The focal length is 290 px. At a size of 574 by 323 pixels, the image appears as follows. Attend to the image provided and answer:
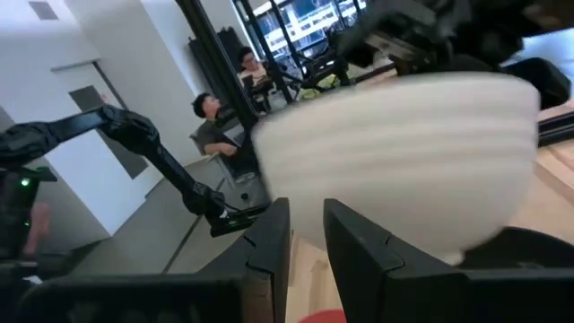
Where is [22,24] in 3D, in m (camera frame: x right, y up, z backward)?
(-3.172, 1.637, -3.515)

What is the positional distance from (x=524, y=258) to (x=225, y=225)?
0.74 meters

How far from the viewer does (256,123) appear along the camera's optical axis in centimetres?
69.8

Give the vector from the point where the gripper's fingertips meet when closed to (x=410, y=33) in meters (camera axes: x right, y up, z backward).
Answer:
(0.070, 0.100, -0.078)

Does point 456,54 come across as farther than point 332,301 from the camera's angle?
No

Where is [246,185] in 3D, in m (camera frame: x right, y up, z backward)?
(-0.386, -0.253, -2.934)

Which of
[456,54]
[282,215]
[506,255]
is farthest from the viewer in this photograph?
[506,255]

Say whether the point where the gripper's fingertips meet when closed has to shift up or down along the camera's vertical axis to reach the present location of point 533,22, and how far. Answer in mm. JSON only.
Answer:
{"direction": "up", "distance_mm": 110}

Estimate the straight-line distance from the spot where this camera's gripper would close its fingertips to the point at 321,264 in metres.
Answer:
0.53

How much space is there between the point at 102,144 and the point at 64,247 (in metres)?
1.40

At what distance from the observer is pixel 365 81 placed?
1.72m

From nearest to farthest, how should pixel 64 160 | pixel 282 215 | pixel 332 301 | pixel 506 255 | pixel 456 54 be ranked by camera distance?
pixel 282 215 < pixel 456 54 < pixel 506 255 < pixel 332 301 < pixel 64 160

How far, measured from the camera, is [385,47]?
0.20 meters

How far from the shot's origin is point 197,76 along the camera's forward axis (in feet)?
15.54

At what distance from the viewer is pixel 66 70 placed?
12.589 feet

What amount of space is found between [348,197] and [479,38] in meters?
0.16

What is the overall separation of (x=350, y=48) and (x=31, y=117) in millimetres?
4259

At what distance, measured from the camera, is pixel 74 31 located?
13.496 feet

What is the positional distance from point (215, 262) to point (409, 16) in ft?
0.57

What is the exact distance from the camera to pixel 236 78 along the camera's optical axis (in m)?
0.67

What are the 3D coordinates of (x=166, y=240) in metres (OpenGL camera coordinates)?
(-1.213, -0.829, -2.985)

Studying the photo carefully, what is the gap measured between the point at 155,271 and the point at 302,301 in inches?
95.97

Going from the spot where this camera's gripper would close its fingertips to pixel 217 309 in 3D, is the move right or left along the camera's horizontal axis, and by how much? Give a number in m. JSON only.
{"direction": "left", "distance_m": 0.019}

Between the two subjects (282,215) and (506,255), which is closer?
(282,215)

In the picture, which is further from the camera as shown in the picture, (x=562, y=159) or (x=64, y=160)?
(x=64, y=160)

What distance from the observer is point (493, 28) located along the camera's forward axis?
0.652 feet

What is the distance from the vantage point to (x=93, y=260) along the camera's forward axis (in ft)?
10.80
